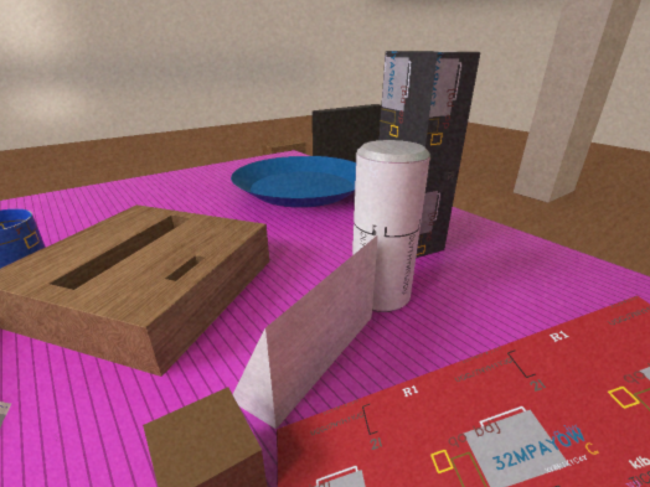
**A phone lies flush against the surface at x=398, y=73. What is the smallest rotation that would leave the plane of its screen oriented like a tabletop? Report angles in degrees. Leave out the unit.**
90

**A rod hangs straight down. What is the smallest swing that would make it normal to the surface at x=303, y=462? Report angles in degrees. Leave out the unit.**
21

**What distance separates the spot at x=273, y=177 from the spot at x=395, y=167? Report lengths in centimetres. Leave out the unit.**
40

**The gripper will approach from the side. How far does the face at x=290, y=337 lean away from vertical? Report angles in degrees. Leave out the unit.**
0

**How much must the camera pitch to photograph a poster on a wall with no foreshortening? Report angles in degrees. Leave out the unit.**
27

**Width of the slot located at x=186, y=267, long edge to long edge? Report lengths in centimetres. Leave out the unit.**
1

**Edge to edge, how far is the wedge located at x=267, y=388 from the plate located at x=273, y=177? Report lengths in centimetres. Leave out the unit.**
20

